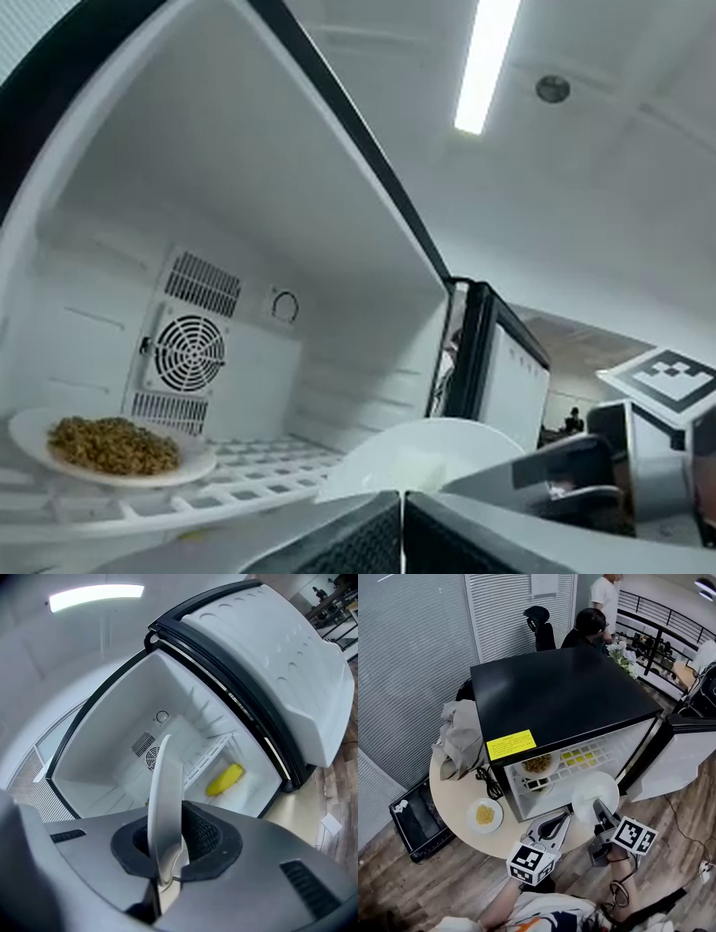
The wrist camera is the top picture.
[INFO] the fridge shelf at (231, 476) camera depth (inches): 8.2
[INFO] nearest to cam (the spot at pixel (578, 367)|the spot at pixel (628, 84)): spot at pixel (628, 84)
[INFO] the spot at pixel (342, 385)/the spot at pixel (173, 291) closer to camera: spot at pixel (173, 291)
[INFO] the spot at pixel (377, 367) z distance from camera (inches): 15.3
